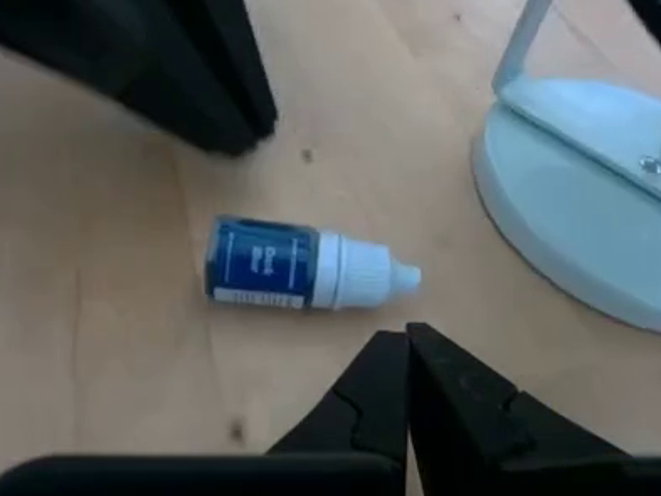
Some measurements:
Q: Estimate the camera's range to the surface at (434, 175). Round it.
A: about 0.17 meters
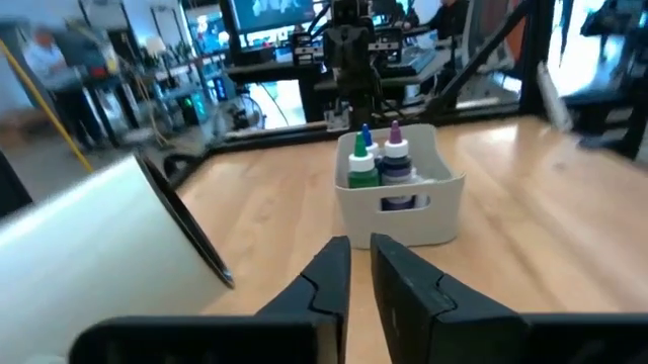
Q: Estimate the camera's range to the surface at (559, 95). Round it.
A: about 0.63 meters
